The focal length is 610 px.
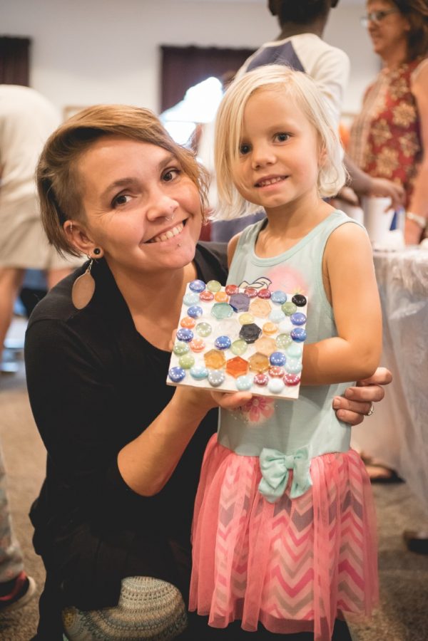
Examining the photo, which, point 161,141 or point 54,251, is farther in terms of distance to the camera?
point 54,251

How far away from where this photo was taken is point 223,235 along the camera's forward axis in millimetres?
1788

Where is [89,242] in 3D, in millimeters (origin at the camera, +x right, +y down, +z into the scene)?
(-219, -137, 1069)

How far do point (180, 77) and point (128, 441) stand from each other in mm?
6136

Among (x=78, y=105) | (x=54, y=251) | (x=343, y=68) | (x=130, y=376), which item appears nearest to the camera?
(x=130, y=376)

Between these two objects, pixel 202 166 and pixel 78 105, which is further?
pixel 78 105

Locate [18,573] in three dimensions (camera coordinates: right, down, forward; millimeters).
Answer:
(-437, 566, 1356)

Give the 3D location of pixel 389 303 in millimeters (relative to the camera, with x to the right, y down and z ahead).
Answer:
(384, -38, 1326)

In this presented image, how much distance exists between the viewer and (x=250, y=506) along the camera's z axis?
3.05 ft

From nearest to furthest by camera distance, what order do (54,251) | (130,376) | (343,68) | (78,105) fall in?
(130,376) → (343,68) → (54,251) → (78,105)

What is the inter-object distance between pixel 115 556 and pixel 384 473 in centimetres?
126

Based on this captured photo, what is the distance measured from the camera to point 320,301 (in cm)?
91

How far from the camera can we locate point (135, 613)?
1026 millimetres

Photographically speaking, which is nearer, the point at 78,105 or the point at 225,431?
the point at 225,431

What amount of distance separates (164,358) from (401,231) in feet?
3.26

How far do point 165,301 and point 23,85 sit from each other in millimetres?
6196

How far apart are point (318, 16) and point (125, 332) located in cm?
105

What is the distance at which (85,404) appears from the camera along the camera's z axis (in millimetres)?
1056

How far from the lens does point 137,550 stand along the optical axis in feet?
3.51

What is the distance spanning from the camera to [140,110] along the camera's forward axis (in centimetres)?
104

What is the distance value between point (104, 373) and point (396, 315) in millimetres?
624

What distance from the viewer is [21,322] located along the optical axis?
6109mm

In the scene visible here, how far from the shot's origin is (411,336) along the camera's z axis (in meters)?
1.24
